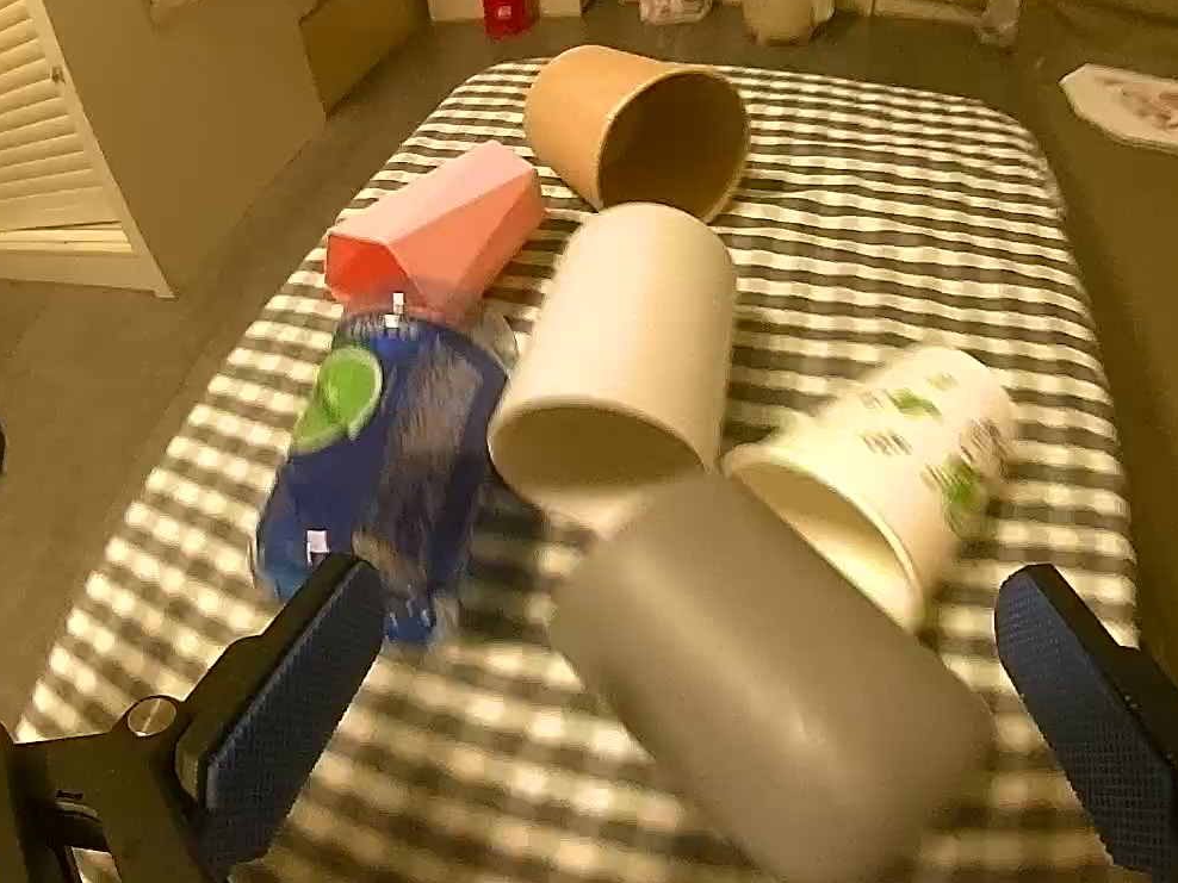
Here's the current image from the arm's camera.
Operator: Longest visible extent of the plain white cup at (624,288)? Roughly is fine. Say it as you would aloud.
Robot: five inches
Operator: Compute the depth of the brown paper cup at (690,117) in camera coordinates. Roughly is fine. Say it as you would aloud.
Robot: fourteen inches
Operator: Based on this photo, what's the distance between the brown paper cup at (690,117) and the plain white cup at (624,288)? Roughly is fine. Say it as you would aloud.
Robot: seven inches
Operator: How far away from the viewer does the plain white cup at (624,288) sit? Roughly is fine. Say it as you would aloud.
Robot: nine inches
Operator: how wide is the plain white cup at (624,288), more than 6.3 inches? (yes/no)
Robot: no
